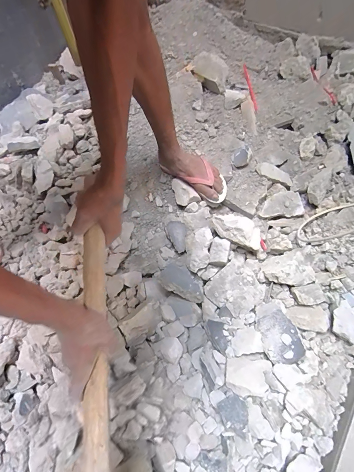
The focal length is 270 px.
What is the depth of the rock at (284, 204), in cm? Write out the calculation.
Endpoints: (257, 212), (303, 206)
True size ≈ 14.6 cm
Size in the image = √((303 - 257)² + (212 - 206)²) = 46 px
Distance = focal length × true size / size in the image = 270 × 14.6 / 46 = 85.7 cm
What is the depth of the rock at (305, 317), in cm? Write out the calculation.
Endpoints: (287, 317), (328, 316)
True size ≈ 10.8 cm
Size in the image = √((328 - 287)² + (317 - 316)²) = 41 px
Distance = focal length × true size / size in the image = 270 × 10.8 / 41 = 71.1 cm
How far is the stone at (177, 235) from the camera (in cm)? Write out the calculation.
Endpoints: (172, 221), (181, 253)
True size ≈ 10.5 cm
Size in the image = √((181 - 172)² + (253 - 221)²) = 33 px
Distance = focal length × true size / size in the image = 270 × 10.5 / 33 = 85.9 cm
